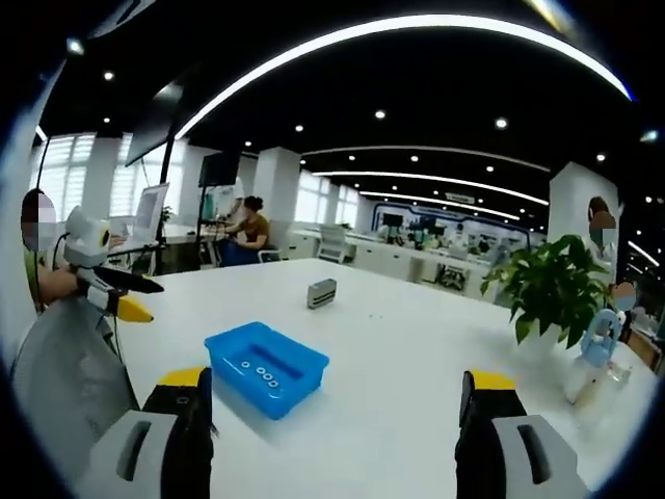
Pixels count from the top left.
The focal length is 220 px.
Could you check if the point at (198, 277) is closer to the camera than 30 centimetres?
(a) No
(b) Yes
a
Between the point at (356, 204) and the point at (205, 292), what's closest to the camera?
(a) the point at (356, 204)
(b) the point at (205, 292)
b
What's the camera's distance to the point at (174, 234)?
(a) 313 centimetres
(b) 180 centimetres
b
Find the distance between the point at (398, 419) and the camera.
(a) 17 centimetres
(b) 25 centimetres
b
